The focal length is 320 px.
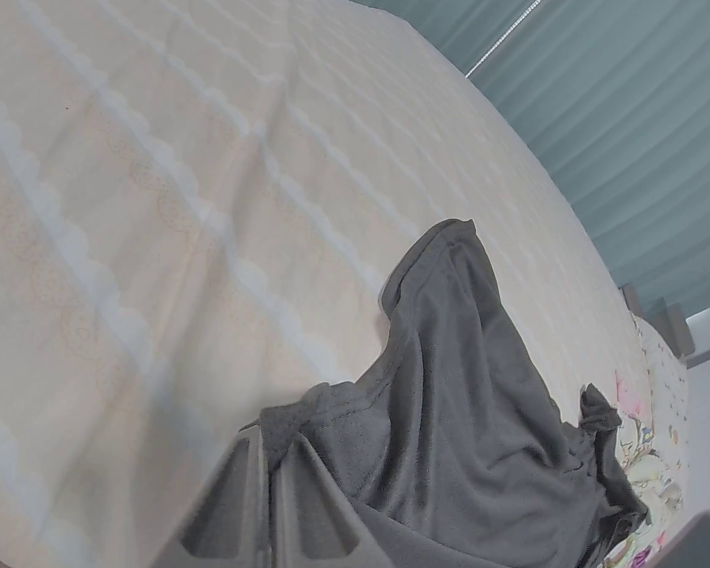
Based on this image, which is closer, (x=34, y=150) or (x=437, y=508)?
(x=34, y=150)

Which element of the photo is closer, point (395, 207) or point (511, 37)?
point (395, 207)

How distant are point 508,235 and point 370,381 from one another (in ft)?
1.203

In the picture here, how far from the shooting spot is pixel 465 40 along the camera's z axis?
1216 millimetres

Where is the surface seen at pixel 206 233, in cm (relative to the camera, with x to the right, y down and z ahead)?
(-8.0, -2.8, 15.7)

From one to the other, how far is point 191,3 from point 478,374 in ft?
1.600

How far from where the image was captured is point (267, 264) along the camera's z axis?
0.177 m

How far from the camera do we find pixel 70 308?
0.100 m

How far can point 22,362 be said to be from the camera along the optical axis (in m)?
0.080

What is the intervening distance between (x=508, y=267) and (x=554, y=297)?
163 millimetres

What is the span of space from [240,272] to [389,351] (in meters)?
0.103

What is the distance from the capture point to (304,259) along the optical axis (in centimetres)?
19.6

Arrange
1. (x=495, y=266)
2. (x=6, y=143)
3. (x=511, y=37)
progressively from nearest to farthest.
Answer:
(x=6, y=143) < (x=495, y=266) < (x=511, y=37)

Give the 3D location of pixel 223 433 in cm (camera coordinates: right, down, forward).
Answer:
(-5.6, 6.9, 12.6)

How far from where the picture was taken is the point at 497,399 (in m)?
0.263

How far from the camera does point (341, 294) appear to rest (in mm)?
204

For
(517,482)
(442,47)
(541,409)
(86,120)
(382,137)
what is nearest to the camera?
(86,120)

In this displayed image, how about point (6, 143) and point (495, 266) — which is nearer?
point (6, 143)

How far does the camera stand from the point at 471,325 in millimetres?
265

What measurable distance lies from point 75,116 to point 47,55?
8.3 centimetres

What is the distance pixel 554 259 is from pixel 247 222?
61.1 centimetres

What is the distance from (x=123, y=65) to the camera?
16.5 centimetres

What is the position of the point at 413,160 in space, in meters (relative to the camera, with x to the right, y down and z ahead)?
(0.071, -0.139, 0.356)
